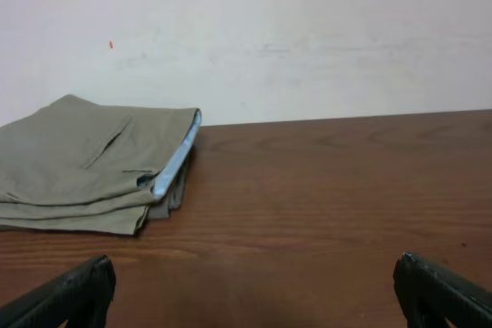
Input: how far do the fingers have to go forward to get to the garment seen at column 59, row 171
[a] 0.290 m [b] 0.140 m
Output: a
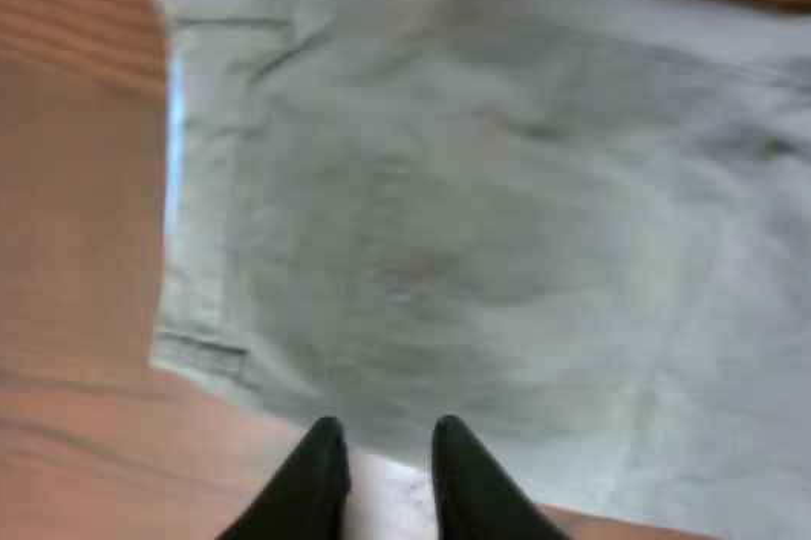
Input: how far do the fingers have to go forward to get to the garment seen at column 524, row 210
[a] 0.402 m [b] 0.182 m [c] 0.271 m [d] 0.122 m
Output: b
